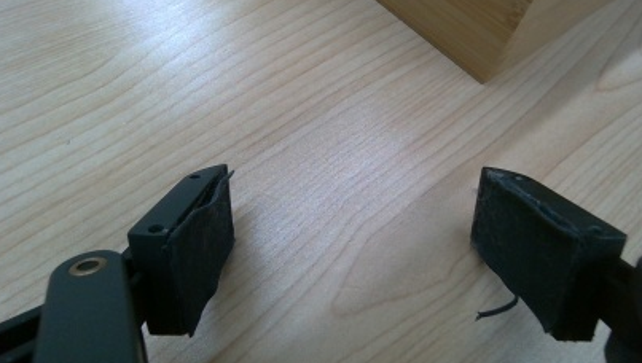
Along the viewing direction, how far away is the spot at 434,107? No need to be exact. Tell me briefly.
The spot at 434,107 sits about 5 inches away.
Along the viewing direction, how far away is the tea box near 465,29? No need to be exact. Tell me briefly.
The tea box near 465,29 sits about 5 inches away.
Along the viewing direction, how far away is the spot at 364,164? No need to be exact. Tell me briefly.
The spot at 364,164 sits about 5 inches away.
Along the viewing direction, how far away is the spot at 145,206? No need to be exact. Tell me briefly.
The spot at 145,206 sits about 4 inches away.
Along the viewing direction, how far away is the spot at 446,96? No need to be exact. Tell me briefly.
The spot at 446,96 sits about 5 inches away.
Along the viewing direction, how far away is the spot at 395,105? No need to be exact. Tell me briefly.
The spot at 395,105 sits about 5 inches away.
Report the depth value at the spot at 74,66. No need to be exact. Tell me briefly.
Roughly 5 inches from the viewpoint.
